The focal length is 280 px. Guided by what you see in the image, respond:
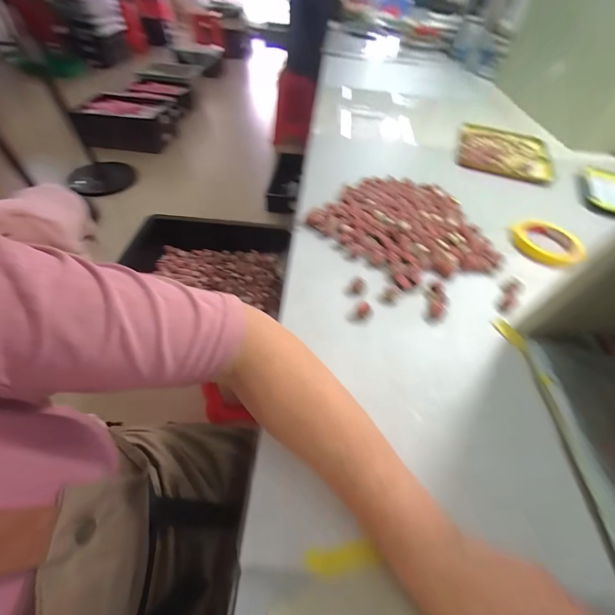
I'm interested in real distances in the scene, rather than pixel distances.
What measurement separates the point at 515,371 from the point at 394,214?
291mm

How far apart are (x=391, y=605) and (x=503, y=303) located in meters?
0.349

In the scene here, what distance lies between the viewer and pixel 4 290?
0.402ft

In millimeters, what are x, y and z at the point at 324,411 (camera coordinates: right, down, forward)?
(13, 75, 199)

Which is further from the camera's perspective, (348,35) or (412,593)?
(348,35)

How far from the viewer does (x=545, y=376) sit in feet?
0.993

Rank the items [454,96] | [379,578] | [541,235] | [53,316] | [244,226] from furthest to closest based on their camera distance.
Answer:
[454,96] → [244,226] → [541,235] → [379,578] → [53,316]

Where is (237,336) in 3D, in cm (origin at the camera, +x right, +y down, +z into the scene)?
(-4.9, 2.1, 19.6)

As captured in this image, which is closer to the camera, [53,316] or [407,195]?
[53,316]

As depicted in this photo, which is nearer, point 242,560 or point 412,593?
point 412,593

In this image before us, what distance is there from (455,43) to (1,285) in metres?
1.794

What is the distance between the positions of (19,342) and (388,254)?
38.5 cm

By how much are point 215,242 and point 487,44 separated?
1.403 m

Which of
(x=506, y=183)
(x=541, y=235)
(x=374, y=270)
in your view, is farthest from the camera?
(x=506, y=183)

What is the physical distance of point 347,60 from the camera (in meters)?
1.165

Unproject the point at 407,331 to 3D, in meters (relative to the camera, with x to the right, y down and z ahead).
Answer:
(0.125, 0.030, 0.347)

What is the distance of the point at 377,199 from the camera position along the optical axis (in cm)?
49.9

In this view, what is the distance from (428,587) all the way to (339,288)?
29.0 centimetres

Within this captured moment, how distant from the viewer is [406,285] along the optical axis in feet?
1.269

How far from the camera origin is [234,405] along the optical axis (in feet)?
2.949

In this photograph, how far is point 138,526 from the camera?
0.222 metres

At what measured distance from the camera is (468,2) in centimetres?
140.0

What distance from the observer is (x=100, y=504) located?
0.174 metres
